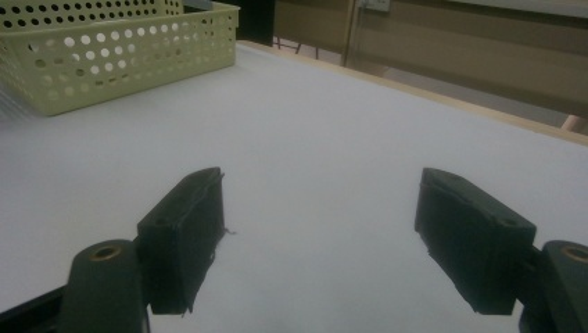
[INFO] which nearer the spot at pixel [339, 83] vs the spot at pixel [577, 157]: the spot at pixel [577, 157]
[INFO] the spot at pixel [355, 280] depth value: 17 centimeters
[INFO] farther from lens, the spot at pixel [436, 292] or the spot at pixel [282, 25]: the spot at pixel [282, 25]
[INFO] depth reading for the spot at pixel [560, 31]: 120 centimeters
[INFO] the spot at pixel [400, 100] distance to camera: 40 centimeters
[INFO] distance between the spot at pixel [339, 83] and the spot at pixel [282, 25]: 172 centimeters
